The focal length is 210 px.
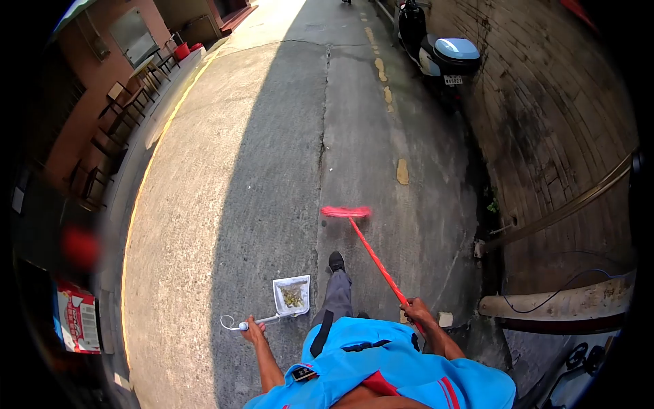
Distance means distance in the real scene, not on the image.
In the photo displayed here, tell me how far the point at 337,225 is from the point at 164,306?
1.770m

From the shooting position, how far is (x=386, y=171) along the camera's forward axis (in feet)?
5.246

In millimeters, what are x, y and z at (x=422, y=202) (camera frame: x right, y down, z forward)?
(741, 16, 1490)

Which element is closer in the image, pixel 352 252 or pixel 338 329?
pixel 338 329

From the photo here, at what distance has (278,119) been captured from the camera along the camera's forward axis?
1934 millimetres

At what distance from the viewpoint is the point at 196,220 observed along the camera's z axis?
1.623 m

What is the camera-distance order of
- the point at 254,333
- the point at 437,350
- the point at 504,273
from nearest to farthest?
the point at 437,350, the point at 254,333, the point at 504,273

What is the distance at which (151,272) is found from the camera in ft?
4.741

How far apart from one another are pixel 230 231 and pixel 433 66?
223.3cm

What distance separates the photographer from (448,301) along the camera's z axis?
1140 millimetres

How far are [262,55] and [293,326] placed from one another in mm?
3447

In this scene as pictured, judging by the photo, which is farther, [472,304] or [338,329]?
[472,304]

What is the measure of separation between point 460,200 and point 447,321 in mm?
939

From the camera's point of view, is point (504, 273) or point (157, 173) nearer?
point (504, 273)

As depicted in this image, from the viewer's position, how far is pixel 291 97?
2052mm

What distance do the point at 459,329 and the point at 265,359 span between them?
54.20 inches

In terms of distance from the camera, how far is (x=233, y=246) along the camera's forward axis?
1507 mm

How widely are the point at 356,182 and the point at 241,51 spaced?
10.139 ft

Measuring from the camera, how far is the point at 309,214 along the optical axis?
1.556m

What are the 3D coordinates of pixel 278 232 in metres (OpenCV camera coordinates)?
(-0.347, 0.243, 1.511)

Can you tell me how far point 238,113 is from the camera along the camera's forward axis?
2075 millimetres

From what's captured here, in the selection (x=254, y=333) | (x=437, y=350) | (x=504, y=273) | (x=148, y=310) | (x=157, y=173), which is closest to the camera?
(x=437, y=350)

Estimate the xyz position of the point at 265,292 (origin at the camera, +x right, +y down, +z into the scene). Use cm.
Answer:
(-42.5, 65.2, 133.9)
